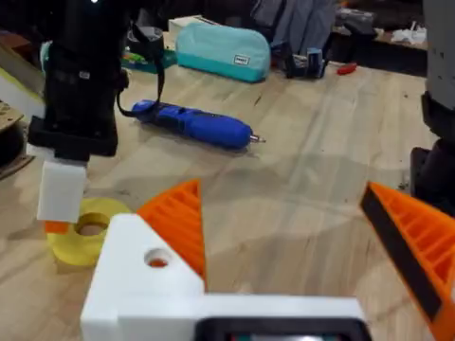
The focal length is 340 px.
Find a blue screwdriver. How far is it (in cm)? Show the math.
Location: (211, 128)
Endpoints: (149, 112), (265, 141)
Apparent size = √((265 - 149)² + (141 - 112)²) = 120 px
Actual size ≈ 19.2 cm
Distance from the camera = focal length × actual size / apparent size = 340 × 19.2 / 120 = 54.4 cm
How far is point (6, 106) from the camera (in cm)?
47.6
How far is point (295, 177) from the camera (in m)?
0.481
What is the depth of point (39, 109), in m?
0.266
